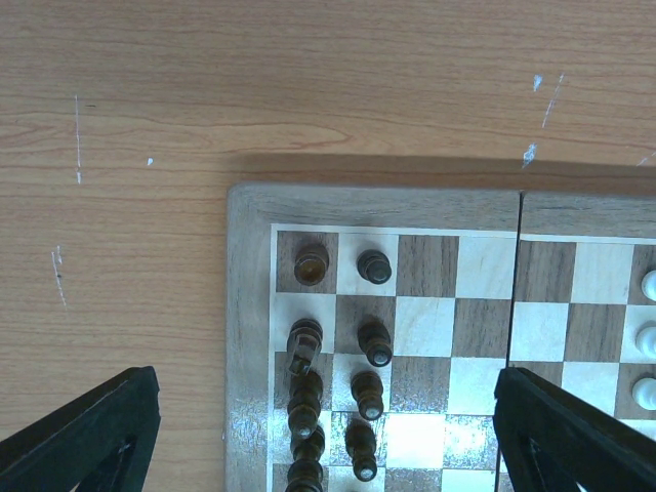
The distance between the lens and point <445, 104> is 21 centimeters.
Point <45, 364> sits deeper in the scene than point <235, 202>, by 3 centimeters.
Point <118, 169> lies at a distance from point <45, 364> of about 12 centimeters.
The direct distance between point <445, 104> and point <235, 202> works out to 12 centimeters.
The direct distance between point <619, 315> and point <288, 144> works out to 19 centimeters.
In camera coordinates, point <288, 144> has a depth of 22 centimeters.
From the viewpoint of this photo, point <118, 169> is 22 centimeters away.
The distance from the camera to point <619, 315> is 20 centimeters.
